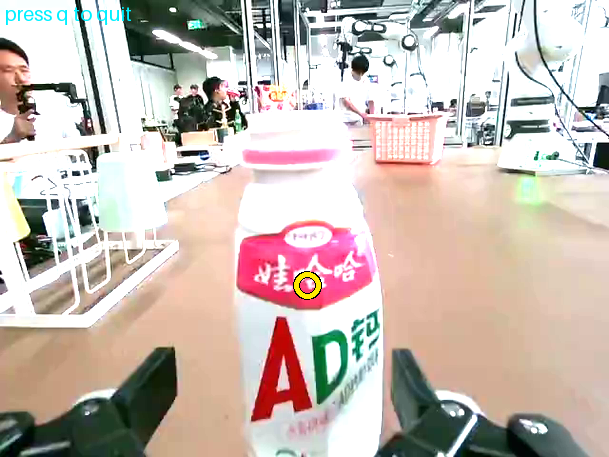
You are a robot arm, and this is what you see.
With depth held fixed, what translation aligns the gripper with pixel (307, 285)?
0.9 centimeters to the right and 3.7 centimeters up, then it's aligned.
